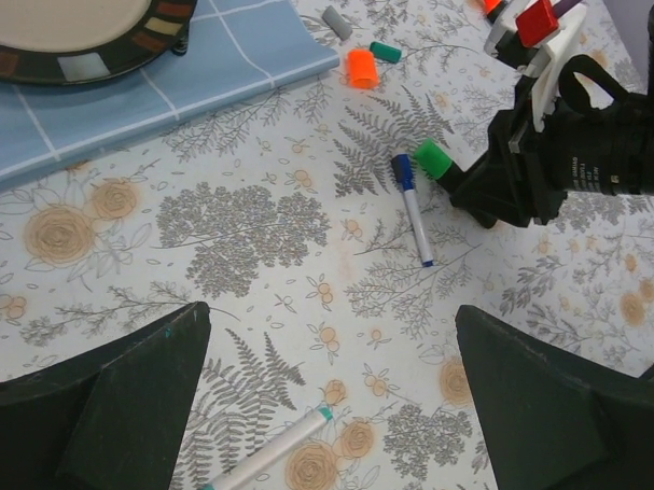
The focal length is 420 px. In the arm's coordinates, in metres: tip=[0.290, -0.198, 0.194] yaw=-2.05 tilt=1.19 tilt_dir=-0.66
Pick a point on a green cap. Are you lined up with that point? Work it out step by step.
Green cap: pixel (429, 155)
Where the gripper would land if lowered vertically: (234, 347)
Error right in the picture ≈ 0.159 m
Error up in the picture ≈ 0.175 m
Picture right, in the arm's axes = (cos(yaw), sin(yaw)) = (cos(-2.05), sin(-2.05)) = (-0.461, -0.887)
Picture up, in the arm's axes = (-sin(yaw), cos(yaw)) = (0.887, -0.461)
Move = error right × picture right + error up × picture up = 0.159 × (-0.461, -0.887) + 0.175 × (0.887, -0.461) = (0.082, -0.222) m
New position = tip + move = (0.290, -0.198) + (0.082, -0.222) = (0.372, -0.420) m
Distance to move = √(0.082² + (-0.222)²) = 0.237 m
Lined up (within 0.02 m)? 0.237 ≥ 0.02, so no
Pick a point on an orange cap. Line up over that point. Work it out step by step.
Orange cap: pixel (362, 70)
Where the gripper would land if lowered vertically: (234, 347)
Error right in the picture ≈ 0.094 m
Error up in the picture ≈ 0.249 m
Picture right, in the arm's axes = (cos(yaw), sin(yaw)) = (cos(-2.05), sin(-2.05)) = (-0.461, -0.887)
Picture up, in the arm's axes = (-sin(yaw), cos(yaw)) = (0.887, -0.461)
Move = error right × picture right + error up × picture up = 0.094 × (-0.461, -0.887) + 0.249 × (0.887, -0.461) = (0.178, -0.198) m
New position = tip + move = (0.290, -0.198) + (0.178, -0.198) = (0.468, -0.396) m
Distance to move = √(0.178² + (-0.198)²) = 0.266 m
Lined up before the move (within 0.02 m)? 0.266 ≥ 0.02, so no
